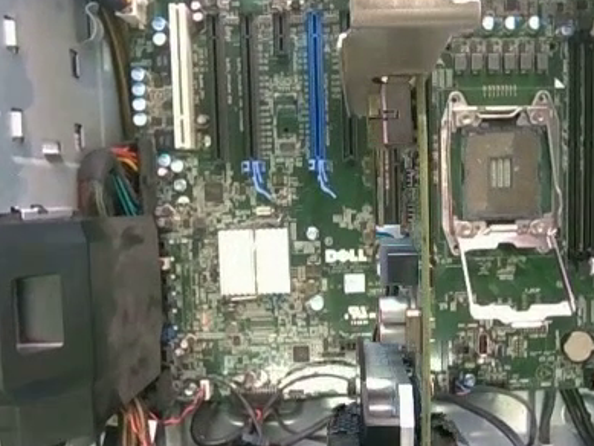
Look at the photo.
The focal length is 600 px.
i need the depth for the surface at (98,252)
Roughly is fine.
The surface at (98,252) has a depth from the camera of 290 mm.
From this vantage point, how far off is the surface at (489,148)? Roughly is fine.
The surface at (489,148) lies at roughly 373 mm from the camera.
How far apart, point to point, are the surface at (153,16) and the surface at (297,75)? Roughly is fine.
The distance from the surface at (153,16) to the surface at (297,75) is 95 mm.
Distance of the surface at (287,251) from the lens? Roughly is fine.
Seen from the camera, the surface at (287,251) lies at a depth of 382 mm.
